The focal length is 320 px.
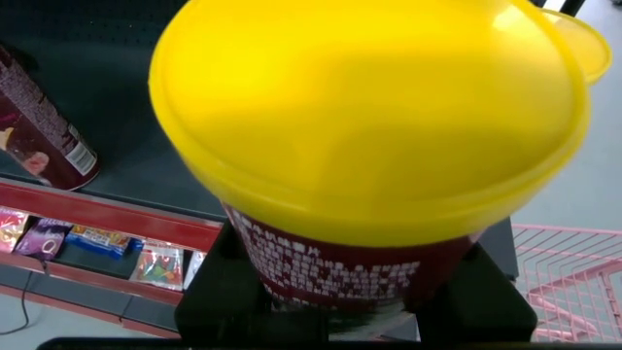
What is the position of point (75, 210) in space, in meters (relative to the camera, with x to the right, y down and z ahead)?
(-0.274, 0.038, 0.374)

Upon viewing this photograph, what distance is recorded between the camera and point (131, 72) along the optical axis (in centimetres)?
50.5

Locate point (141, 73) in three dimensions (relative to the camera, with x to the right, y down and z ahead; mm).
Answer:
(-264, -166, 502)

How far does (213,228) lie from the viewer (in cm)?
33.7

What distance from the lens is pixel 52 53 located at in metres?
0.553

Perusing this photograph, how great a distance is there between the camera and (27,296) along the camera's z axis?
3.578 feet

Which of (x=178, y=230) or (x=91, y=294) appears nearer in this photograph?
(x=178, y=230)

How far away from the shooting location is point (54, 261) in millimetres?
752

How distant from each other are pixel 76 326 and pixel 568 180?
2110mm

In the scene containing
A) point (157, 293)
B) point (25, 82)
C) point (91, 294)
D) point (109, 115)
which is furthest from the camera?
point (91, 294)

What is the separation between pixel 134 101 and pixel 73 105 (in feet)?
0.307

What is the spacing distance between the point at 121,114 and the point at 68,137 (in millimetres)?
125

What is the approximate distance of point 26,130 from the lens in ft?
0.961

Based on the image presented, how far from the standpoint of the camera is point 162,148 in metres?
0.402

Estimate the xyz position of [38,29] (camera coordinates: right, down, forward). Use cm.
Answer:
(-48.3, -26.7, 57.0)

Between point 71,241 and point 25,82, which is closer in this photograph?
point 25,82

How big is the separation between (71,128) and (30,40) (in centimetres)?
40.3

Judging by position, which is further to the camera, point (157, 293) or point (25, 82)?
point (157, 293)

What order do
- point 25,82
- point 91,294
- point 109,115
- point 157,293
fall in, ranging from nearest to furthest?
point 25,82 < point 109,115 < point 157,293 < point 91,294

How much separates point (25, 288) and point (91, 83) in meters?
1.000

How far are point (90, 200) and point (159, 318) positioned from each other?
850 mm

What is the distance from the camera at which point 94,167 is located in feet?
1.229

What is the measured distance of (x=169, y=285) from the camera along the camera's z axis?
0.708 m
